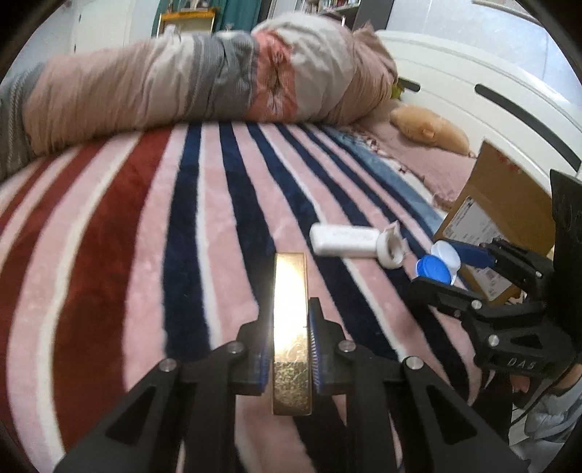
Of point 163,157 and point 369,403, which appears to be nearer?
point 369,403

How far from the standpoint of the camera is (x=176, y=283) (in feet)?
0.523

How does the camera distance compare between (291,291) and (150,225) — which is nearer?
(291,291)

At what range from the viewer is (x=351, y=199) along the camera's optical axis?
1.009 feet

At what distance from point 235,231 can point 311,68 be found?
0.449m

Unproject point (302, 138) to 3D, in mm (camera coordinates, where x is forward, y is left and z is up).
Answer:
(474, -28, 251)

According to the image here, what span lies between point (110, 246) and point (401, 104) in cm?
97.1

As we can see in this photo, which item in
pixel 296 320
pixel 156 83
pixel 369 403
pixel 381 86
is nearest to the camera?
pixel 369 403

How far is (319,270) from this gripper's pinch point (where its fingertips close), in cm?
8.0

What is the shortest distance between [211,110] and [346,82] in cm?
34.1

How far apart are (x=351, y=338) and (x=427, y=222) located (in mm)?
269

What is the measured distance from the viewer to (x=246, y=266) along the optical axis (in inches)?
7.41

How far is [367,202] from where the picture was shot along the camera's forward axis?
0.315 meters

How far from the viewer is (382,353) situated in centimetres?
15.5

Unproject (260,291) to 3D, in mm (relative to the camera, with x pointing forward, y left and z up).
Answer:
(174, 23, -36)

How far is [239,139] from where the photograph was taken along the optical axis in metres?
0.400

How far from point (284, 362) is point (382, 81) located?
2.353 ft

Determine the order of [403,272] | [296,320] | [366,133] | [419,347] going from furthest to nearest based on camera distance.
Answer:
[366,133] → [403,272] → [419,347] → [296,320]

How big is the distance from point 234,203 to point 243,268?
9.3 centimetres

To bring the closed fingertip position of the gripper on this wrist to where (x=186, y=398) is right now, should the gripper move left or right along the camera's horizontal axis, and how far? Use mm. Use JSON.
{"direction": "left", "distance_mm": 37}

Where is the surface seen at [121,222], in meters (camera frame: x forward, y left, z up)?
(0.187, 0.179, 0.025)

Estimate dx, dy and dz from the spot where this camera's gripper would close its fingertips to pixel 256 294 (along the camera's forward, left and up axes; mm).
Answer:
(40, 26, -3)

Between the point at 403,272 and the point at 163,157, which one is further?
the point at 163,157

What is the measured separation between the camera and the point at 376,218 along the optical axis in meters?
0.290

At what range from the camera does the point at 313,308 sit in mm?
108

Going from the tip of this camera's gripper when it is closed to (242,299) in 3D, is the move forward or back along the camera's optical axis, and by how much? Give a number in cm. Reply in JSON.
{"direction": "forward", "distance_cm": 3.5}

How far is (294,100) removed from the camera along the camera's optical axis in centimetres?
46.6
